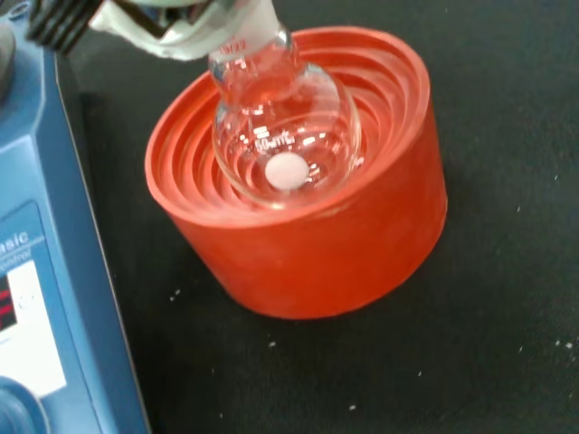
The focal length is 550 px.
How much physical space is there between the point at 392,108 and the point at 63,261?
0.355ft

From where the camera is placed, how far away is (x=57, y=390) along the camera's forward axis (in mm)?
144

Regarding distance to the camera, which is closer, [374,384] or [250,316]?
[374,384]

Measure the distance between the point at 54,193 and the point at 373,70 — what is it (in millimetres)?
111

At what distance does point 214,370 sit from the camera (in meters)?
0.179

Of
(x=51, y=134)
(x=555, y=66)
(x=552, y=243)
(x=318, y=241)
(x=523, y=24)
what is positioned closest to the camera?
(x=318, y=241)

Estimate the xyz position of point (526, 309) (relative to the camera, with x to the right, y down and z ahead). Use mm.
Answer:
(68, 27, 161)

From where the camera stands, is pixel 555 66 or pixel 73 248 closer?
pixel 73 248

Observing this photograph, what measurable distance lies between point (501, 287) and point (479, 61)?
11.4cm

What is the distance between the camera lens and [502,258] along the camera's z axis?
0.571 ft

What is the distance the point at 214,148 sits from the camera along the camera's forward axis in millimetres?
178

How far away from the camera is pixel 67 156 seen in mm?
201

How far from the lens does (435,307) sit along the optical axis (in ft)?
0.557

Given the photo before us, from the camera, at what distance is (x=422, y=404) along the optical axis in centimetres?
15.2

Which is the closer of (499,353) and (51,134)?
(499,353)

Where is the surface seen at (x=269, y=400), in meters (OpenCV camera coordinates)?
(-0.007, 0.055, 0.167)

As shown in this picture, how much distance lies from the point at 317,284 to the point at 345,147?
4.2 centimetres

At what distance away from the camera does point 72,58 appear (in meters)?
0.365

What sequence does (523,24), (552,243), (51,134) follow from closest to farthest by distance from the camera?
(552,243) < (51,134) < (523,24)

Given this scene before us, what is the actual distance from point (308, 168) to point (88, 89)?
216 millimetres

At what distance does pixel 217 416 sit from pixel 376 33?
0.440 feet

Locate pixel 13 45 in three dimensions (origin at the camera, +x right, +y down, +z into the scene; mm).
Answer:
(-118, -73, 237)

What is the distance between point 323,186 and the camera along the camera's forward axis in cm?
16.5
